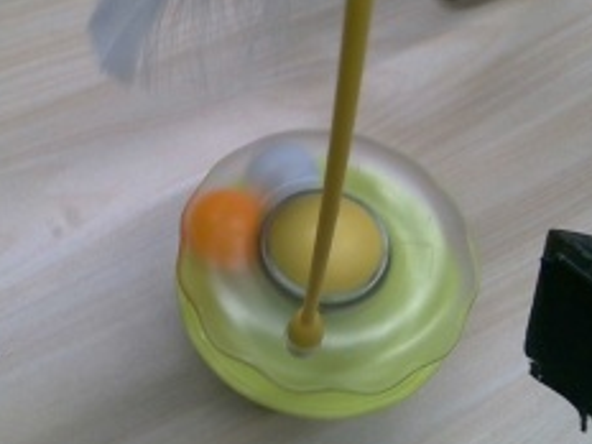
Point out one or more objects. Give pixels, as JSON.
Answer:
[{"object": "yellow toy", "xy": [327, 281]}]

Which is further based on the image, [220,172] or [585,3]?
[585,3]

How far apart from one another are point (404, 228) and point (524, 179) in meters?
0.110

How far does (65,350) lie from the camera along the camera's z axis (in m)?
0.192

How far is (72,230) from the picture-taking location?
0.209 meters

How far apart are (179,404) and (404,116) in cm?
15.4

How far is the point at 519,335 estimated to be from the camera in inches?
8.75

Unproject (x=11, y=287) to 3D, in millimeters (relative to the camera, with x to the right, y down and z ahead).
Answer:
(-108, 25, 197)

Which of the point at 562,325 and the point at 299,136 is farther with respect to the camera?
the point at 299,136

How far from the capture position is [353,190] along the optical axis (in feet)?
0.547

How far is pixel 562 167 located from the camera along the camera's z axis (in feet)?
0.837

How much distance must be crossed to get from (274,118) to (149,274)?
0.287 ft

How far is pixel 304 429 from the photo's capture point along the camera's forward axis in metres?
0.196

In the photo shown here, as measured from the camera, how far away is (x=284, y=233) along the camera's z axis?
160mm

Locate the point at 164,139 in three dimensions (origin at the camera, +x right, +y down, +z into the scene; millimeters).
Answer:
(-56, -36, 231)

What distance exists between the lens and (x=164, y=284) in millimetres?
208

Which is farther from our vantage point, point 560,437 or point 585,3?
point 585,3
